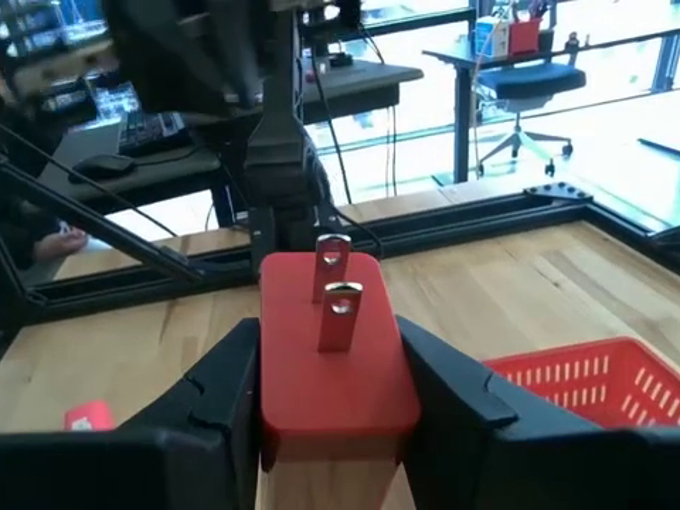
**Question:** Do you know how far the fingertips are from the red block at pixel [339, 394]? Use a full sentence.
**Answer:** From the end effector fingertips to the red block at pixel [339, 394] it is 31 millimetres.

